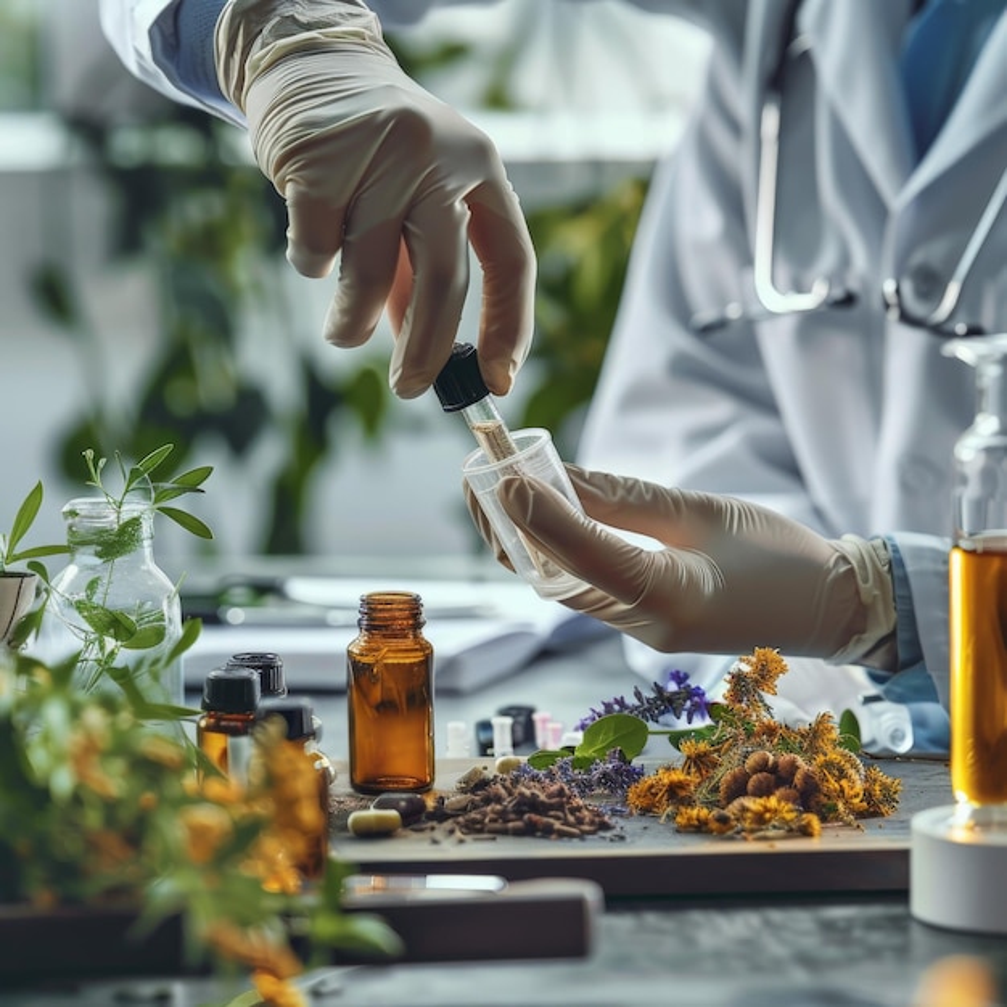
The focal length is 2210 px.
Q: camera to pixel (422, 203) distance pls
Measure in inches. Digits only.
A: 37.0
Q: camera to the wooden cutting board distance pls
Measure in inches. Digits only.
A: 32.7
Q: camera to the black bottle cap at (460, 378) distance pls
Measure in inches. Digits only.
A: 36.2
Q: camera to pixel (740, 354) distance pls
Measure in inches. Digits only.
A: 55.3
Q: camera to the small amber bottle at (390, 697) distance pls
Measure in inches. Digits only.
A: 36.9
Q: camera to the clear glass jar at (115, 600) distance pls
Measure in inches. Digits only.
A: 36.1
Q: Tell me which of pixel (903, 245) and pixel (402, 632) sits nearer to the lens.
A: pixel (402, 632)
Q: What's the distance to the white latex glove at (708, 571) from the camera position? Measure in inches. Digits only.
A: 40.0
